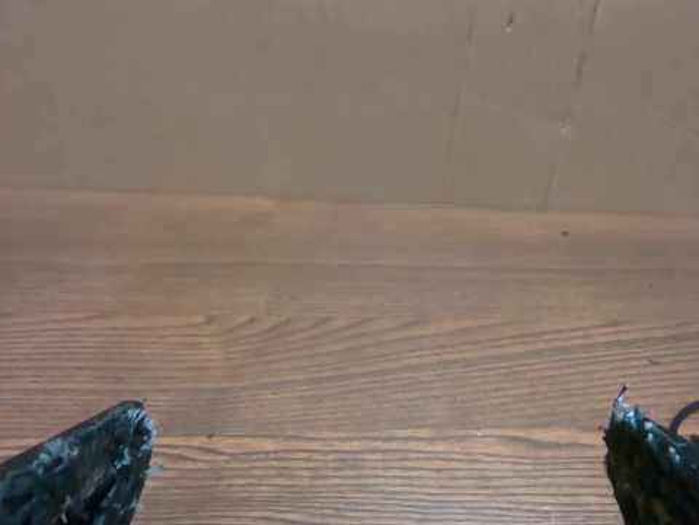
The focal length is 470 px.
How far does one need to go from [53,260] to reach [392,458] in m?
0.371

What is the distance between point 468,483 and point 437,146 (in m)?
0.427

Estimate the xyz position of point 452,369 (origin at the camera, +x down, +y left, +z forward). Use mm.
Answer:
(81, -78, 355)

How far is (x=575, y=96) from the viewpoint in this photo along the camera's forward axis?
1.869 ft

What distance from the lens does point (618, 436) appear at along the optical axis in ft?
0.290

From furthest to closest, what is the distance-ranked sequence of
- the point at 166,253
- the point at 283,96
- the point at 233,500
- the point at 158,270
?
the point at 283,96 → the point at 166,253 → the point at 158,270 → the point at 233,500

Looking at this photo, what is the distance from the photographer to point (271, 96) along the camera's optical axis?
562 millimetres

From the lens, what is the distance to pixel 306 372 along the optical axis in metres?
0.347

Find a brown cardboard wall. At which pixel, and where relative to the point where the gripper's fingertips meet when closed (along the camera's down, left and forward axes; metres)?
(354, 88), offset (-0.239, 0.000, 0.464)

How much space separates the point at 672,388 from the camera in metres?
0.344

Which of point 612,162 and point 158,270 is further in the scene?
point 612,162

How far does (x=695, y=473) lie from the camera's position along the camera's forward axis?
6.6 cm

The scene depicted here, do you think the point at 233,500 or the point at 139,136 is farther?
the point at 139,136

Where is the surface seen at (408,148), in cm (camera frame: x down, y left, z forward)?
(-14.4, -7.5, 59.5)

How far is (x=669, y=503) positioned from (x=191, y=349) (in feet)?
1.105

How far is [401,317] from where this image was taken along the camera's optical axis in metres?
0.409

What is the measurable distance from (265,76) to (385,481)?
0.455 metres

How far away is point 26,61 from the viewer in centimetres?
53.9
